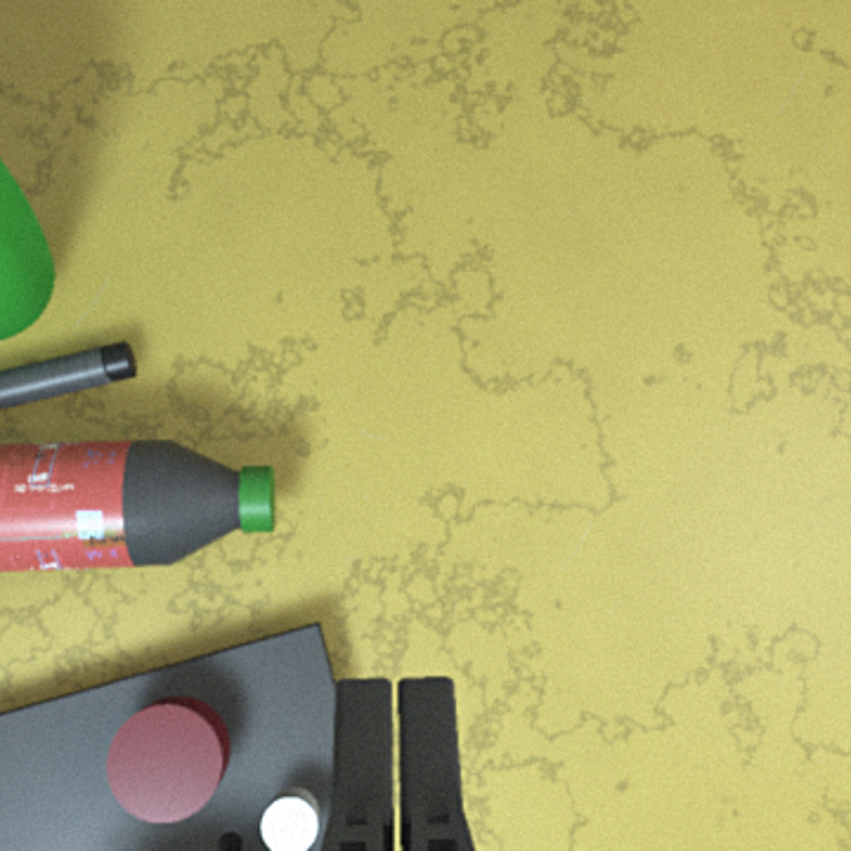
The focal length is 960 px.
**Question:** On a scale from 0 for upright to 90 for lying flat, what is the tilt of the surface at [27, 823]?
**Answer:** 90 deg.

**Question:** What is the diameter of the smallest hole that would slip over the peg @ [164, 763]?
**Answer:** 4.7 centimeters.

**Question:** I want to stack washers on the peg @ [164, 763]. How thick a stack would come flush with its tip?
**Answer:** 2.7 centimeters.

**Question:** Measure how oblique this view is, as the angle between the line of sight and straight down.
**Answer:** 9 deg.

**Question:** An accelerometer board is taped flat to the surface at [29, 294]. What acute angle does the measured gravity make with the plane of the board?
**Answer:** 9 deg.

